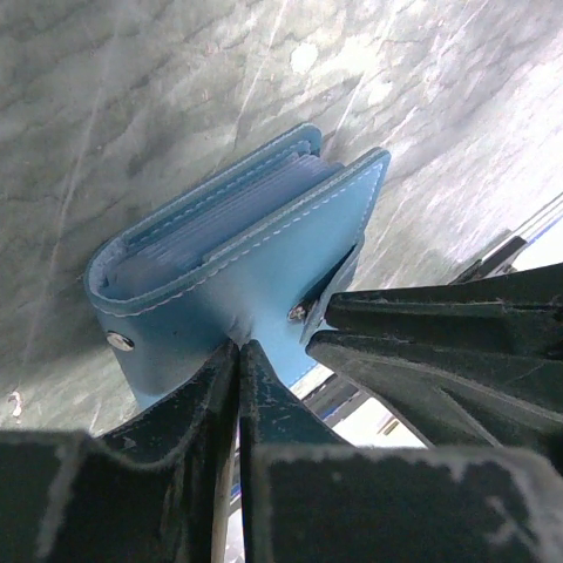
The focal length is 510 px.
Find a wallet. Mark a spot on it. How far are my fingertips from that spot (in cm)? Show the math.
Where the fingertips would meet: at (236, 344), depth ~ 14.9 cm
Wallet: at (229, 266), depth ~ 11.0 cm
Ahead = object depth - fingertip depth = 11.0 - 14.9 = -3.9 cm
Right of the fingertips ~ 0.0 cm
Down from the fingertips ~ -2.1 cm
Distance = sqrt(ahead**2 + right**2 + down**2) = sqrt((-3.9)**2 + 0.0**2 + (-2.1)**2) = 4.4 cm
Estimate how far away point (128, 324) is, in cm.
10.4
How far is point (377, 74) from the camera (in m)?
0.136
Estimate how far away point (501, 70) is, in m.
0.193
